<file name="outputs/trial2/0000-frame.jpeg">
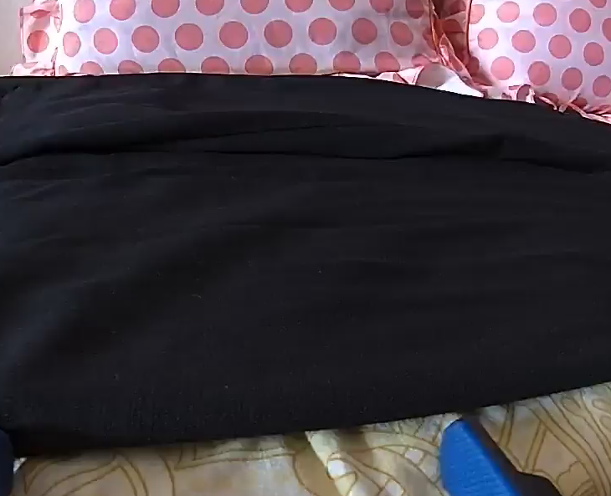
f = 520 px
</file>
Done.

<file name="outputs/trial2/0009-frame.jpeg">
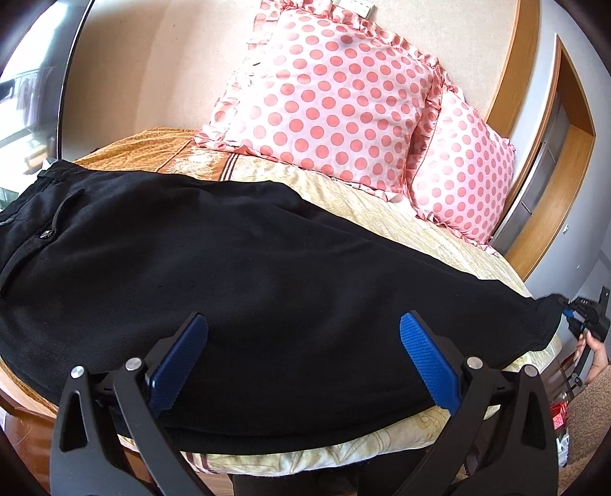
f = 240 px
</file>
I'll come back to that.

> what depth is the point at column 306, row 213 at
26.4 cm.
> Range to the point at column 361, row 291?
21.0 cm.
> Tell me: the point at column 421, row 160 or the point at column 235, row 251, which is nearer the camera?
The point at column 235, row 251.
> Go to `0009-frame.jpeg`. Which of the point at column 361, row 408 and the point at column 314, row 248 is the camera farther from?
The point at column 314, row 248.
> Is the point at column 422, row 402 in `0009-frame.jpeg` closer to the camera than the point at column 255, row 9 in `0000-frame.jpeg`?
Yes.
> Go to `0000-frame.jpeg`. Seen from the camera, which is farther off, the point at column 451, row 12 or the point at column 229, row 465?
The point at column 451, row 12.
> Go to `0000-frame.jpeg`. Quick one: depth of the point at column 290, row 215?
21.7 cm.
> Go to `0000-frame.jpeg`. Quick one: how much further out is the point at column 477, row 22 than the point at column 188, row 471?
45.0 cm.
